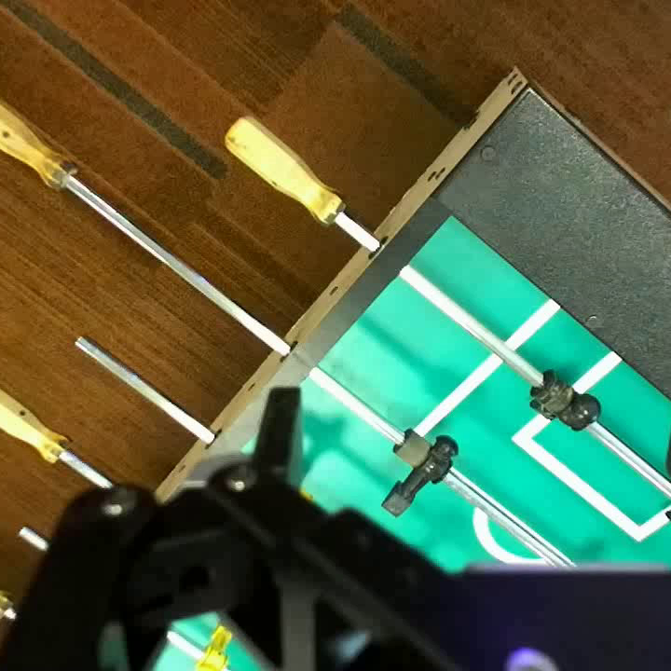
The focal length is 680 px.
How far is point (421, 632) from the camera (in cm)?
7.4
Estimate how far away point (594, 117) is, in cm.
133.8
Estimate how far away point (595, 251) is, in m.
0.599
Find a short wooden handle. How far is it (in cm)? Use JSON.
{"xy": [282, 172], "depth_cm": 62.5}
